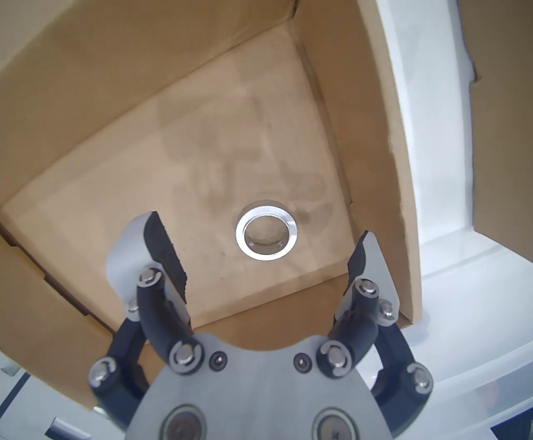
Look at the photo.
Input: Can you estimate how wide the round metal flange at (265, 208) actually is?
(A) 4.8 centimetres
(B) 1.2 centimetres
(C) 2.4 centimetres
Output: A
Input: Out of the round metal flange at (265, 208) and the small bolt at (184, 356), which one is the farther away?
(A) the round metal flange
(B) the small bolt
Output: A
